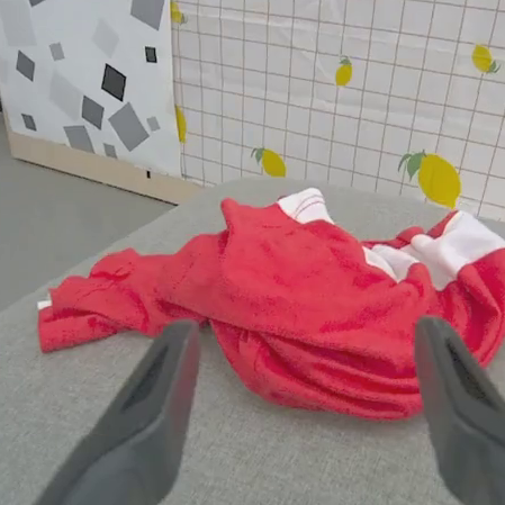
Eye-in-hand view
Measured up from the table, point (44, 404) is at 0.0 cm.
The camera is 20.9 cm above the table.
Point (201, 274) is 5.5 cm above the table.
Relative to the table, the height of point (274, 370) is 2.7 cm.
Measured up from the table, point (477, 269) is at 4.9 cm.
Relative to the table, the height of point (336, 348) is 4.0 cm.
